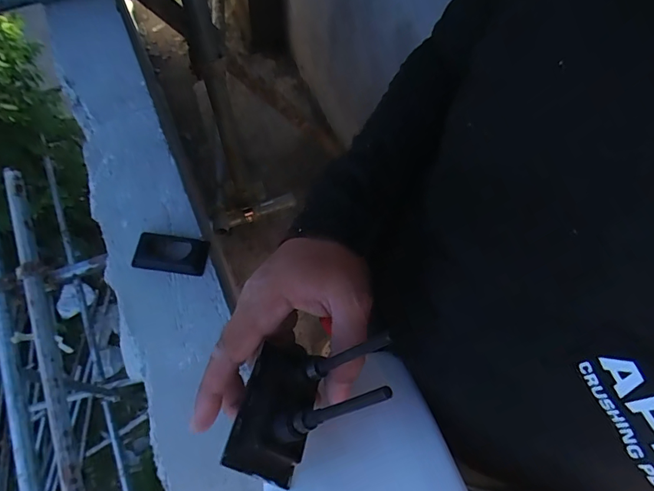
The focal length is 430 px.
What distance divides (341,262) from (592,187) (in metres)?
0.160

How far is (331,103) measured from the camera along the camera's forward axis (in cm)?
145.1

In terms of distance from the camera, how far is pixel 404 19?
95.3 cm

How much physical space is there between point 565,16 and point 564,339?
186 mm

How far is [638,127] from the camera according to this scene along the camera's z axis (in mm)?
249

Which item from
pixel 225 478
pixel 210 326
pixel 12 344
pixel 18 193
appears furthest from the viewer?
pixel 18 193

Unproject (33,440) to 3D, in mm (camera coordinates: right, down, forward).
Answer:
(-798, 530, 1178)

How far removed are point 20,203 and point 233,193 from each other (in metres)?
0.686

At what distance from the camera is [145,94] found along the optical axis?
59.9cm

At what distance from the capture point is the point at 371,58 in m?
1.207

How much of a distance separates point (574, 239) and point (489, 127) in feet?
0.287

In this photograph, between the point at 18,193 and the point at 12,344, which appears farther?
the point at 18,193

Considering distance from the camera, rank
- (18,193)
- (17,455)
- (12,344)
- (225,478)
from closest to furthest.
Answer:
(225,478) < (17,455) < (12,344) < (18,193)

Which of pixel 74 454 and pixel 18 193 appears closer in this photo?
pixel 74 454

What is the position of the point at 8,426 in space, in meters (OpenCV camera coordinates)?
(-0.883, 0.501, 1.201)

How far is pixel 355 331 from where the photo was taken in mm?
275

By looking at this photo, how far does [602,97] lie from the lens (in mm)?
253

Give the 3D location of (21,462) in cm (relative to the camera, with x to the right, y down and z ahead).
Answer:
(-80.5, 57.2, 114.1)

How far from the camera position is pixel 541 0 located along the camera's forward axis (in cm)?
25.0

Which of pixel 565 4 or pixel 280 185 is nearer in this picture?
pixel 565 4

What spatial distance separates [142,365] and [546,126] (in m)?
0.428

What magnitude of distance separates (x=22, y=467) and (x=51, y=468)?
0.067 metres

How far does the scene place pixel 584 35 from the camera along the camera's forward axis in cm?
24.5
